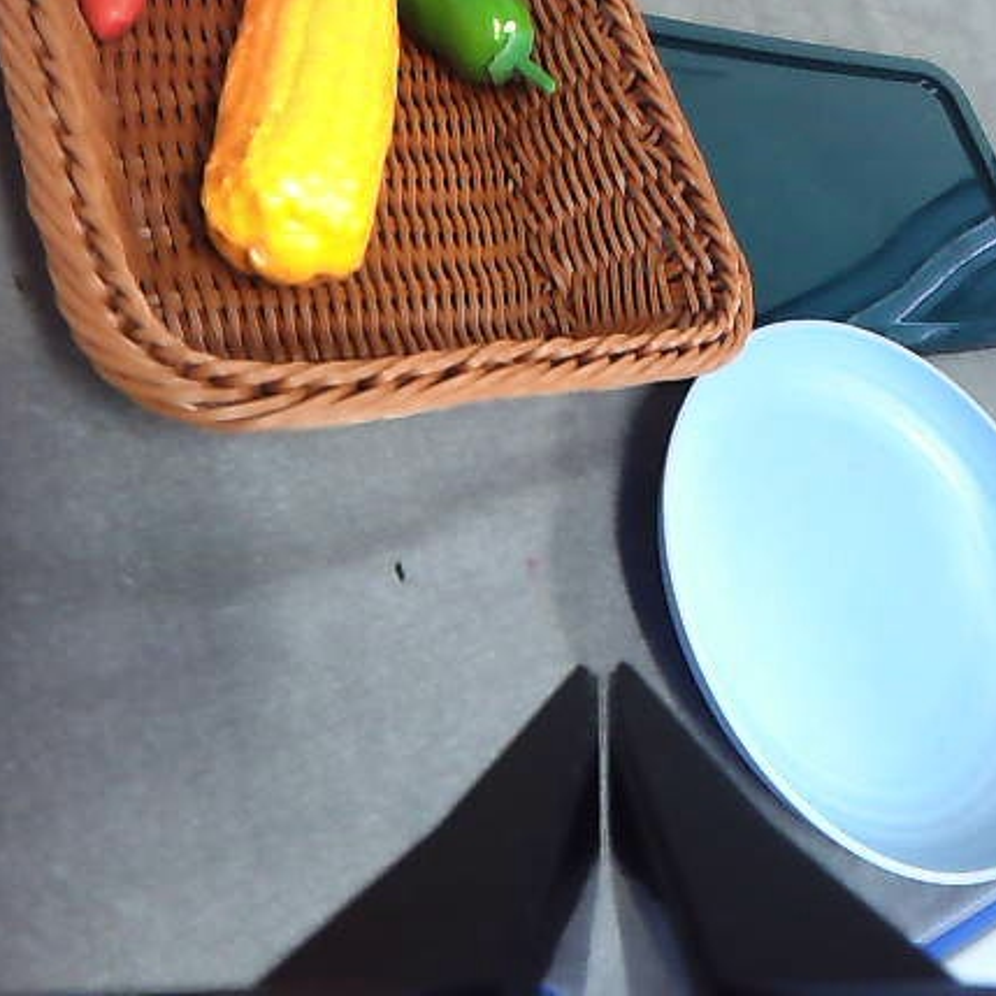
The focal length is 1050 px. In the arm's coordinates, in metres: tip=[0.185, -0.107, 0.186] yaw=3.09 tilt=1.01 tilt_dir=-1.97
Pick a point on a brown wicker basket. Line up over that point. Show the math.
Brown wicker basket: at (553, 254)
Where the gripper would land: (266, 907)
Offset right in the image ≈ 0.054 m
Offset up in the image ≈ 0.205 m
Image right, in the arm's axes = (cos(yaw), sin(yaw)) = (cos(3.09), sin(3.09)) = (-0.999, 0.052)
Image up, in the arm's axes = (-sin(yaw), cos(yaw)) = (-0.052, -0.999)
Move = offset right * image right + offset up * image up = 0.054 * (-0.999, 0.052) + 0.205 * (-0.052, -0.999) = (-0.065, -0.202) m
Goal = tip + move = (0.185, -0.107) + (-0.065, -0.202) = (0.120, -0.309) m
Length of the move = sqrt((-0.065)^2 + (-0.202)^2) = 0.212 m
Already lined up (within 0.02 m)? 0.212 >= 0.02, so no
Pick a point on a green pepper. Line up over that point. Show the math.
Green pepper: at (456, 8)
Where the gripper would land: (266, 907)
Offset right in the image ≈ 0.002 m
Offset up in the image ≈ 0.265 m
Image right, in the arm's axes = (cos(yaw), sin(yaw)) = (cos(3.09), sin(3.09)) = (-0.999, 0.052)
Image up, in the arm's axes = (-sin(yaw), cos(yaw)) = (-0.052, -0.999)
Move = offset right * image right + offset up * image up = 0.002 * (-0.999, 0.052) + 0.265 * (-0.052, -0.999) = (-0.016, -0.265) m
Goal = tip + move = (0.185, -0.107) + (-0.016, -0.265) = (0.169, -0.372) m
Length of the move = sqrt((-0.016)^2 + (-0.265)^2) = 0.265 m
Already lined up (within 0.02 m)? 0.265 >= 0.02, so no
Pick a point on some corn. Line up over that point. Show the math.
Corn: at (300, 147)
Where the gripper would land: (266, 907)
Offset right in the image ≈ -0.037 m (as if seen from straight overhead; perspective puts the point's pixel right of the landing spot)
Offset up in the image ≈ 0.165 m
Image right, in the arm's axes = (cos(yaw), sin(yaw)) = (cos(3.09), sin(3.09)) = (-0.999, 0.052)
Image up, in the arm's axes = (-sin(yaw), cos(yaw)) = (-0.052, -0.999)
Move = offset right * image right + offset up * image up = -0.037 * (-0.999, 0.052) + 0.165 * (-0.052, -0.999) = (0.028, -0.167) m
Goal = tip + move = (0.185, -0.107) + (0.028, -0.167) = (0.213, -0.274) m
Length of the move = sqrt(0.028^2 + (-0.167)^2) = 0.169 m
Already lined up (within 0.02 m)? 0.169 >= 0.02, so no
